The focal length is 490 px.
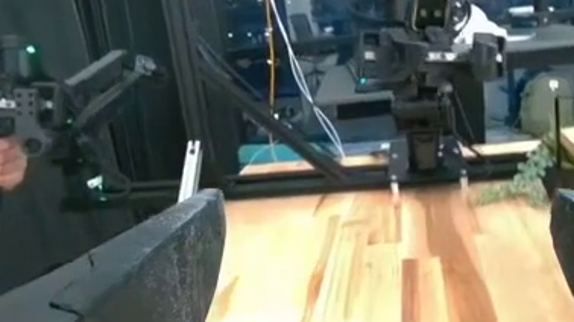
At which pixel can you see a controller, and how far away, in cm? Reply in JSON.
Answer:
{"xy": [3, 107], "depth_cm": 57.8}

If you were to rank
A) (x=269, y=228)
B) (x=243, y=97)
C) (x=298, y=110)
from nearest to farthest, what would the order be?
(x=269, y=228) < (x=243, y=97) < (x=298, y=110)

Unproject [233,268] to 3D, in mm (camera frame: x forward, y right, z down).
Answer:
(625, -63, 130)

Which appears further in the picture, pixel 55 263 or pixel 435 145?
pixel 55 263

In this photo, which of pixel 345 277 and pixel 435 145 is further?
pixel 435 145

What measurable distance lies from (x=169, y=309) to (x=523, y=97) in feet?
12.148

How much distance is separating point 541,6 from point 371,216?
120.8cm

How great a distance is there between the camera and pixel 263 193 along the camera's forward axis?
83.6cm

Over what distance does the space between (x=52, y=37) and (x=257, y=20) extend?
5.539 ft

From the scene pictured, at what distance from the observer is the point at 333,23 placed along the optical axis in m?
3.681

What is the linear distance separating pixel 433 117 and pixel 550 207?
20.9cm

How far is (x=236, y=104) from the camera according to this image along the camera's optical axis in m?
0.807

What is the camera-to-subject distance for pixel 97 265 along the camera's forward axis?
7.5 cm

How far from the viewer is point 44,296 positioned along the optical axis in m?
0.067

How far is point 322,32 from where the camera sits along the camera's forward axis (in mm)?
3713

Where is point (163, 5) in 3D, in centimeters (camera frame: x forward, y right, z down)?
(77.2, -19.0, -24.3)

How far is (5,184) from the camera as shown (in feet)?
2.021

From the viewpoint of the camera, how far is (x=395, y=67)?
53.9 cm
